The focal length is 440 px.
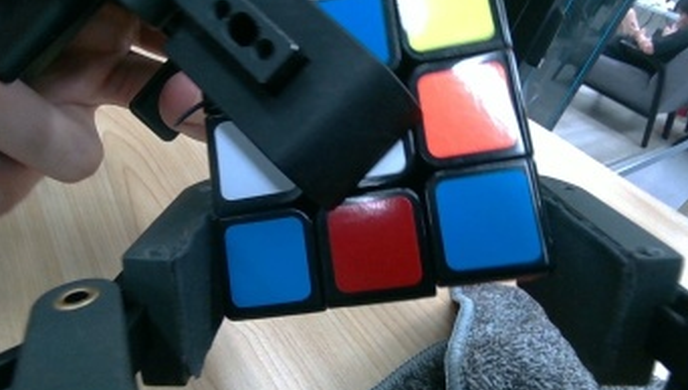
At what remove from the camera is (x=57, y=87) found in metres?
0.131

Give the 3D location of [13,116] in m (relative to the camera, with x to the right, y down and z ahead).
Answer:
(-0.085, -0.020, 0.110)

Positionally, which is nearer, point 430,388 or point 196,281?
point 196,281

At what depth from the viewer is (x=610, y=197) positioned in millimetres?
428

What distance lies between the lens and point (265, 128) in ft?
0.238

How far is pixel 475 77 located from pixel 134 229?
19.9 cm

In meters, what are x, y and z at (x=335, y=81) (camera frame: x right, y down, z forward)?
(-0.001, -0.018, 0.071)

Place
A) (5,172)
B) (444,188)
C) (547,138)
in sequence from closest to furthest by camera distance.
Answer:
1. (444,188)
2. (5,172)
3. (547,138)

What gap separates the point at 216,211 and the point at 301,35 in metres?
0.039

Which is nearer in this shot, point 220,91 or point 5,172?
point 220,91

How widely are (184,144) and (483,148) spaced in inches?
9.63

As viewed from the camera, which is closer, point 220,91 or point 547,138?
point 220,91

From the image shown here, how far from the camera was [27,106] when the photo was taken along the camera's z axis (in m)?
0.113

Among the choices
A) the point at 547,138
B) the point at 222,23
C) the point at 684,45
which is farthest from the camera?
the point at 684,45

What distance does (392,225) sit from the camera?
0.308 feet

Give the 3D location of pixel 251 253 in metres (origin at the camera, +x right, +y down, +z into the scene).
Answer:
(-0.019, 0.012, 0.093)

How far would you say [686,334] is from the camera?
62mm

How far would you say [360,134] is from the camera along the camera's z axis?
7.4 cm

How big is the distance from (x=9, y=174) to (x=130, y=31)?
0.055 m

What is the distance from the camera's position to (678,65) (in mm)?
2623

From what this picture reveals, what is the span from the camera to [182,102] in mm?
124

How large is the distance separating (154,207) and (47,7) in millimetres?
165
